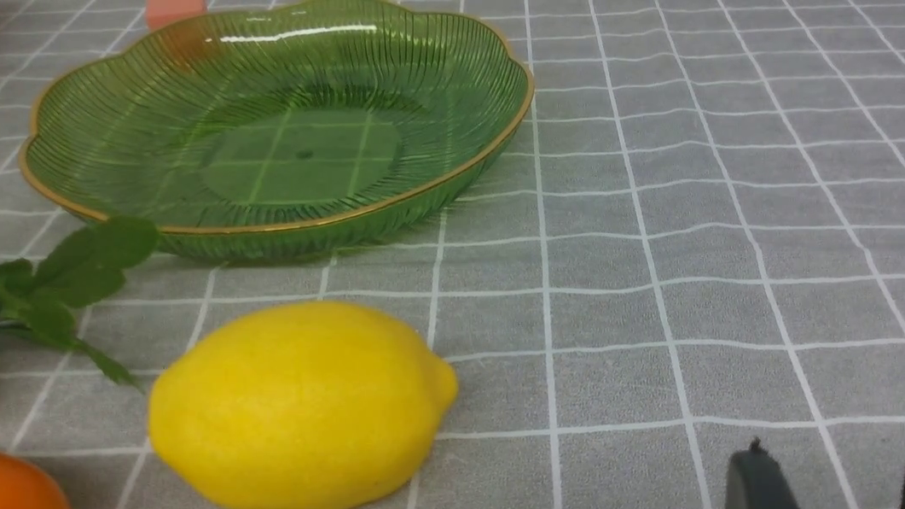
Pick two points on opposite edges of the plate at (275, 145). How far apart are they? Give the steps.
True size: about 23.0 cm
Opposite edges: (20, 167), (532, 96)
Apparent size = sqrt((532 - 20)^2 + (167 - 96)^2) = 517 px
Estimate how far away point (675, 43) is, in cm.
51.4
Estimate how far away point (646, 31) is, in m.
0.530
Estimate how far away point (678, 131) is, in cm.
42.6
